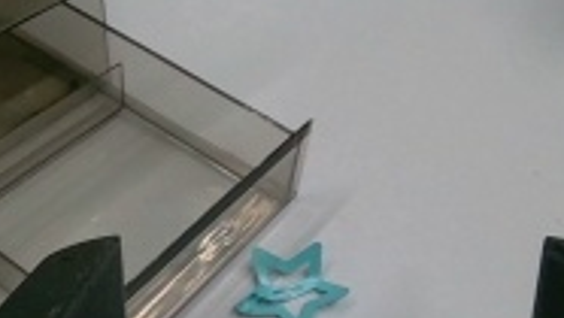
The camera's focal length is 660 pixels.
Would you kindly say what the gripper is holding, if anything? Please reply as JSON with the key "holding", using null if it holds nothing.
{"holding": null}
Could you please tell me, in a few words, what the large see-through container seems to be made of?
Clear, tinted plastic
Can you estimate how far the open drawer @ (86, 180) is from the blue star clip @ (292, 289)? Reply in plain English.
The segment joining the blue star clip @ (292, 289) and the open drawer @ (86, 180) has a length of 70 mm.
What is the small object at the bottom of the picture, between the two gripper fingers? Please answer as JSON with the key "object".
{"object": "teal star-shaped clip"}
What's the distance from my viewpoint to the open drawer @ (86, 180)? Reply in plain English.
The z-distance from the camera to the open drawer @ (86, 180) is 192 mm.
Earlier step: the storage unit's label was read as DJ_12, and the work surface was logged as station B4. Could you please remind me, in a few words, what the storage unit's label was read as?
DJ_12
